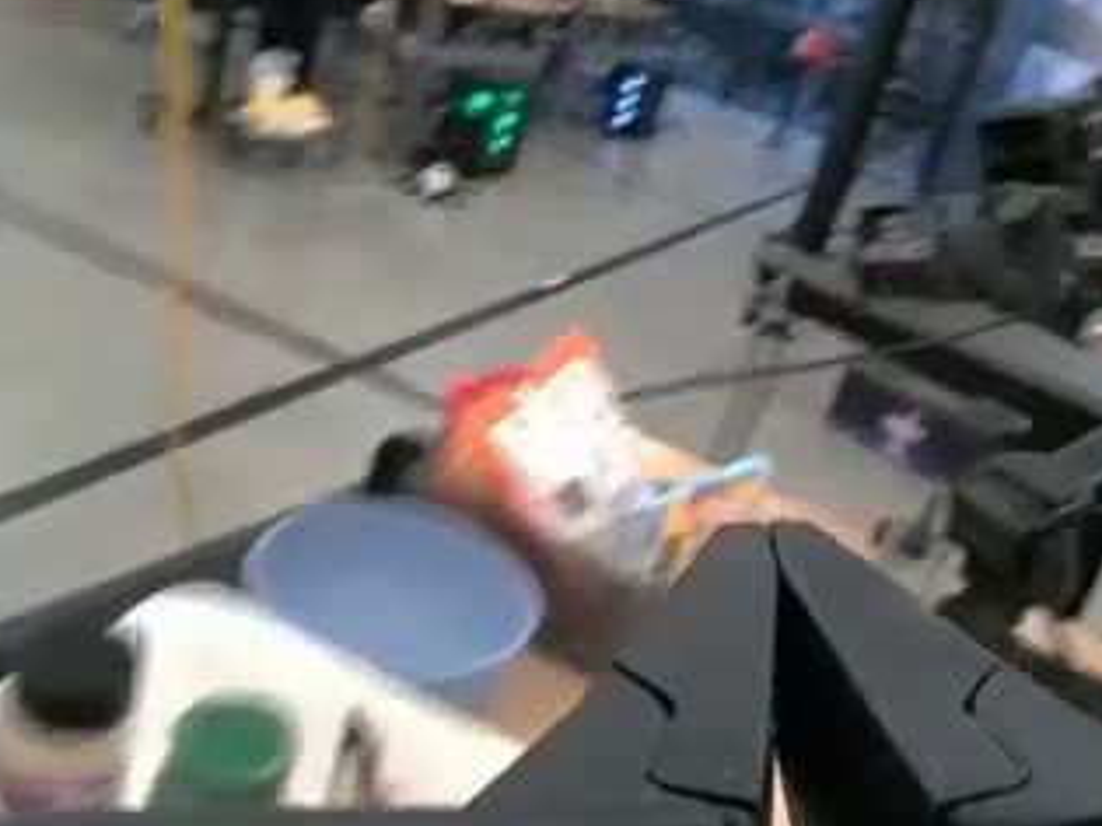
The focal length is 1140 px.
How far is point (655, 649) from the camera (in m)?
0.077
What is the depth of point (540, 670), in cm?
67.7
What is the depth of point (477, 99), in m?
5.018
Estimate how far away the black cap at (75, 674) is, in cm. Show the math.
Physical span ≈ 3.4 cm
Edge pixels: (75, 635), (75, 729)
Span in pixels = 729 - 635 = 94 px
Depth = focal length * physical span / span in pixels = 1140 * 3.4 / 94 = 41.2 cm
